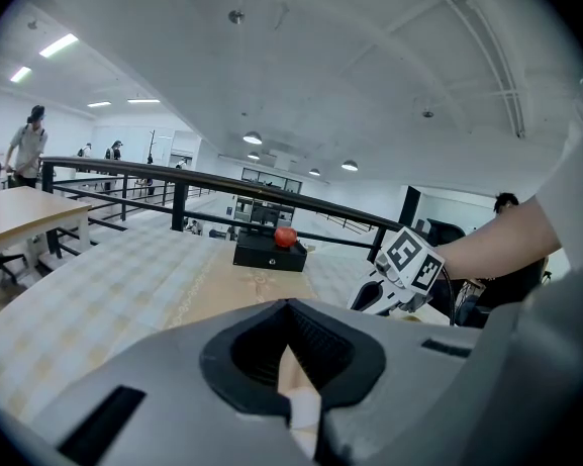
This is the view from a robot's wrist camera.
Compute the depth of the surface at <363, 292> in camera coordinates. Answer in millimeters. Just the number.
278

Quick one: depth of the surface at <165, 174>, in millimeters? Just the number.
622

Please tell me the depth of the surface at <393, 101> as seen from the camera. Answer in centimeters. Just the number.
220.1

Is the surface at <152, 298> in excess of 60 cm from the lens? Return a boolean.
False

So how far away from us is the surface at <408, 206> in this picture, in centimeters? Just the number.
423.4

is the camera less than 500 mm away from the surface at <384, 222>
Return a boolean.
False

